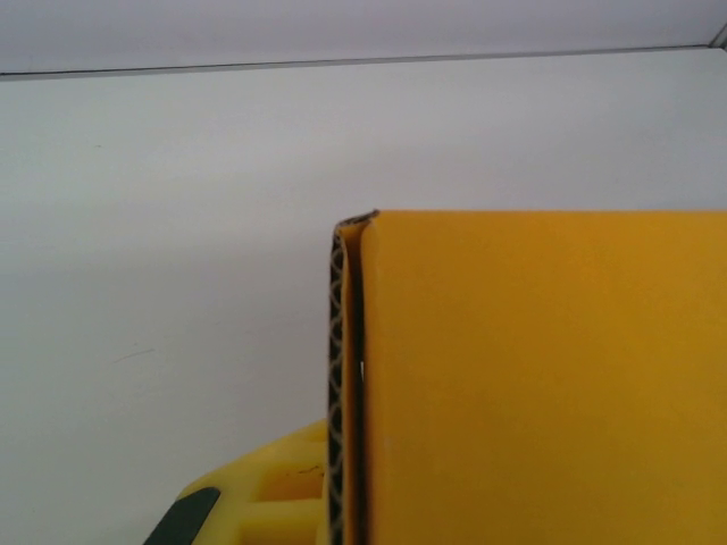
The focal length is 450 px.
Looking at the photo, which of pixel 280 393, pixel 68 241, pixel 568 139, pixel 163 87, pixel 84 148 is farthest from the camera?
pixel 568 139

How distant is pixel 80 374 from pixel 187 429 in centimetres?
6.5

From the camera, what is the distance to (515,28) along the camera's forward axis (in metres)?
0.549

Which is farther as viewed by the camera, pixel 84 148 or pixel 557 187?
pixel 557 187

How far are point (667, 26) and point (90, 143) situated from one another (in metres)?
0.723

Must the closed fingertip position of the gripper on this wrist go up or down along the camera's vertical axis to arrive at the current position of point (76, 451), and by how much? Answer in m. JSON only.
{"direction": "down", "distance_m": 0.049}

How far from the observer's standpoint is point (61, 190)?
0.974ft

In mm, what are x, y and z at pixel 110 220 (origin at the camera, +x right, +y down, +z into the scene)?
(-163, -34, 289)

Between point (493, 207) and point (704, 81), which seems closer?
point (493, 207)

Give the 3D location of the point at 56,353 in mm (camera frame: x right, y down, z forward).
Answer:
(-160, 43, 233)

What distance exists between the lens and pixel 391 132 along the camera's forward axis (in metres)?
0.402

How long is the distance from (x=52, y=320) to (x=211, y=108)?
0.715 ft

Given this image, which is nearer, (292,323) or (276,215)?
(292,323)

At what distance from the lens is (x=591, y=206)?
1.273 feet

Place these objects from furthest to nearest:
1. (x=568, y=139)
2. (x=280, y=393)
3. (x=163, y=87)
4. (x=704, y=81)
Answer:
(x=704, y=81)
(x=568, y=139)
(x=163, y=87)
(x=280, y=393)

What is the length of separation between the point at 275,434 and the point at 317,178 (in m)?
0.197

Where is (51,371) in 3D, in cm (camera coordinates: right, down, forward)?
(-15.8, 5.1, 22.7)

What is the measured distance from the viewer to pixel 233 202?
12.48 inches

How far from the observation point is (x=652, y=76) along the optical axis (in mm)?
577

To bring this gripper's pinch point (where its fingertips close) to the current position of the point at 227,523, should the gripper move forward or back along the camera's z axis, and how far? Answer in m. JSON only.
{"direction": "back", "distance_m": 0.038}

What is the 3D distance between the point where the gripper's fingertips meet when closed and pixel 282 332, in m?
0.177

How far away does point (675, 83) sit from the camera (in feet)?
1.893

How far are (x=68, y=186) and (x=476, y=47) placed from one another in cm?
48.6

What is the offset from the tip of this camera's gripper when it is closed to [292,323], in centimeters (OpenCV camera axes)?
(-4.2, -0.4, 17.5)

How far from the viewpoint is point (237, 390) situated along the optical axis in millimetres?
238

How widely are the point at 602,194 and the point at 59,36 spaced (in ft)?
1.674

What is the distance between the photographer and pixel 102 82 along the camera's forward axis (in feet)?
1.220
